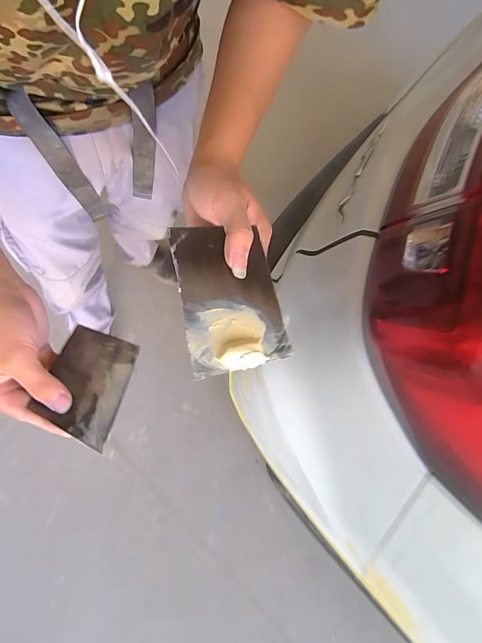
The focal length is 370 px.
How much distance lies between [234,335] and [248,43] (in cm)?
28.7

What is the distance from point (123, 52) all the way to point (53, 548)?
129.5cm

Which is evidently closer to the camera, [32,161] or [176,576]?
[32,161]

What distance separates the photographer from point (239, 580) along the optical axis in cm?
119.1

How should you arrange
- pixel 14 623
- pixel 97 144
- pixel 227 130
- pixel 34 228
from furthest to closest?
pixel 14 623 > pixel 34 228 > pixel 97 144 > pixel 227 130

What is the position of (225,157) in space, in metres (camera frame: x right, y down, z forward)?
(-0.015, -0.150, 0.322)

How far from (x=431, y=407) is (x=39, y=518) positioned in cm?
120.4

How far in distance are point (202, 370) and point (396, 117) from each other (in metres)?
0.425

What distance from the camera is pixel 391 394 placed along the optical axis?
13.78 inches

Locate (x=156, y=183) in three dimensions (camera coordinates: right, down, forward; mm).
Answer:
(-144, -233, 593)

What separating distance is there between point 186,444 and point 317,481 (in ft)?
2.600

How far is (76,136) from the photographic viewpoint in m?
0.441

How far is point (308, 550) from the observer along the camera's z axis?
1262mm

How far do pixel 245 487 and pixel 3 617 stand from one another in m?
0.740

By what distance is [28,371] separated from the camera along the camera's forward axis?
0.302m

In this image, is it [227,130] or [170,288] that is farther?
[170,288]

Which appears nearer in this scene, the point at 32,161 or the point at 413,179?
the point at 413,179

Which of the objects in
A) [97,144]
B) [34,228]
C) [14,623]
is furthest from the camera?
[14,623]

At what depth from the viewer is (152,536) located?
46.08 inches

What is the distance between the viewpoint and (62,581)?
112.0cm

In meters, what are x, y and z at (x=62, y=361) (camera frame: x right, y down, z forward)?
(-0.177, 0.037, 0.363)

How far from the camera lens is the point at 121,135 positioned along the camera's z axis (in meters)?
0.481

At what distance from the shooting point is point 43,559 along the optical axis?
1121 mm
